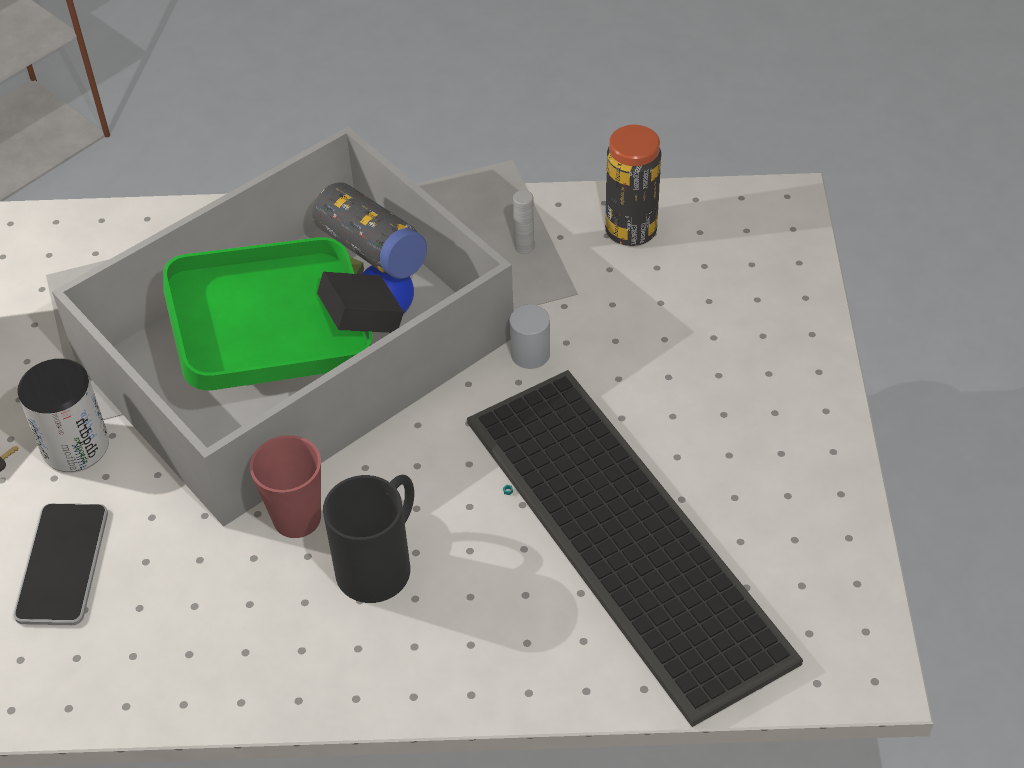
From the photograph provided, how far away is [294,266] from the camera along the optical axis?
6.202ft

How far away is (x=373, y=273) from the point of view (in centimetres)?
191.7

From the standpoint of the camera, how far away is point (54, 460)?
1.817 meters

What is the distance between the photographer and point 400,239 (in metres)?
1.863

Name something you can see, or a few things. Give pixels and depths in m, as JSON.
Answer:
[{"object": "keyboard", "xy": [635, 548], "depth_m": 1.733}, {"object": "cup", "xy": [286, 472], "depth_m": 1.770}]

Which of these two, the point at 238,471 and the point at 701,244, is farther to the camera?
the point at 701,244

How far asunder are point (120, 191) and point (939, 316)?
1536 millimetres

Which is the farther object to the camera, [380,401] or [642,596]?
[380,401]

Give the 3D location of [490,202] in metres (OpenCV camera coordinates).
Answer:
(-0.026, -0.223, 2.081)

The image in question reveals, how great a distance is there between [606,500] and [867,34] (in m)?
1.988

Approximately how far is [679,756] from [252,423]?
101.8 centimetres

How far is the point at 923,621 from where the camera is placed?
258.1 centimetres

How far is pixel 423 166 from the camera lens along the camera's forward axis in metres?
3.249

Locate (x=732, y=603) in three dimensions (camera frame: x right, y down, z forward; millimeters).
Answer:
(220, 219, 1689)

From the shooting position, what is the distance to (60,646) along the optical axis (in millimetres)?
1697

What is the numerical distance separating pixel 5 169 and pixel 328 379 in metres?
1.754

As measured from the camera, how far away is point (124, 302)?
1.913 metres

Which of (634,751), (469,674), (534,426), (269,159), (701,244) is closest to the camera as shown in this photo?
(469,674)
